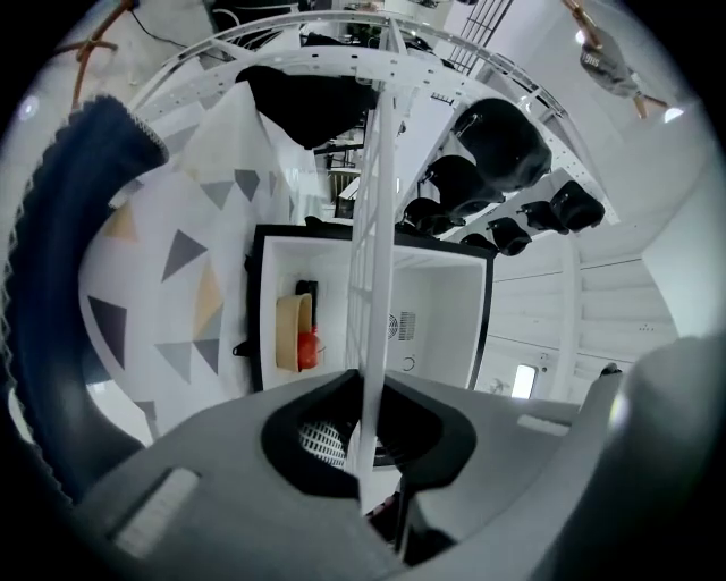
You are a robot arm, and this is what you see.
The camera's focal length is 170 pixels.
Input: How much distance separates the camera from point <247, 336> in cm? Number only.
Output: 24.8
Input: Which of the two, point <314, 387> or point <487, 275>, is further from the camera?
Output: point <487, 275>
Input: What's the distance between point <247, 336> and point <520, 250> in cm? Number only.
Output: 105.6
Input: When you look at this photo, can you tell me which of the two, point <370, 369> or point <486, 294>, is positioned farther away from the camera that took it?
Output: point <486, 294>
